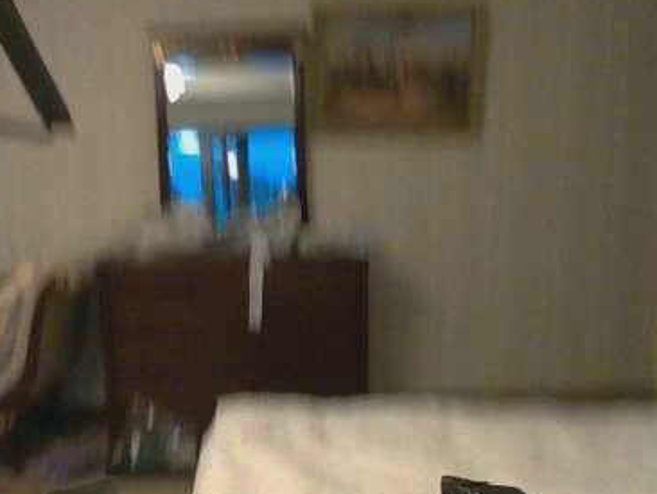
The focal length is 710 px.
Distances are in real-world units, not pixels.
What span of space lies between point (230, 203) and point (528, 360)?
5.622 feet

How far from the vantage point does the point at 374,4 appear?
3527mm

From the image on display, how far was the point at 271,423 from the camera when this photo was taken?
4.941ft

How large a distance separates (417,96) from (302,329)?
130.2 centimetres

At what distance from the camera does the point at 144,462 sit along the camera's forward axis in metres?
2.77

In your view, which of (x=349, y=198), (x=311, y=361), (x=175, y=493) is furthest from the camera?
(x=349, y=198)

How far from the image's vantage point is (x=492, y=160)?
3638mm

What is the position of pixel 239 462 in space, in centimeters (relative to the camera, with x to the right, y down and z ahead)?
(-16.6, 40.5, 129.1)

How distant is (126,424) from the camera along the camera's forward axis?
2991mm

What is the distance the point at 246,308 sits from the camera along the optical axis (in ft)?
9.95

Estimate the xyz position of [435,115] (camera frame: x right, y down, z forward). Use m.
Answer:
(0.502, -0.623, 3.589)

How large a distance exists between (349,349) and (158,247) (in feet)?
3.09

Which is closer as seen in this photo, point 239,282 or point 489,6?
point 239,282

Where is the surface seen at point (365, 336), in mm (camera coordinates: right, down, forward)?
(156, 394, 3114)

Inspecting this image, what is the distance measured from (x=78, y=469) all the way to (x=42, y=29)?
2065 mm

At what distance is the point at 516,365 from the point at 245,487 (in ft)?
9.09

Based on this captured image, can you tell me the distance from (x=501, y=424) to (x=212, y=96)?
235.8cm

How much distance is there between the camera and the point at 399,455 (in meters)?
1.35

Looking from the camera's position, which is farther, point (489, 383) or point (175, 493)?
point (489, 383)

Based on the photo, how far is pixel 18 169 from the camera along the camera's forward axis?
11.086 feet

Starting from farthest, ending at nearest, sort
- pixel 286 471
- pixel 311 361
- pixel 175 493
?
1. pixel 311 361
2. pixel 175 493
3. pixel 286 471

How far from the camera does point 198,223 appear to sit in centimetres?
311.4

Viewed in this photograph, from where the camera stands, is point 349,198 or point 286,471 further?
point 349,198
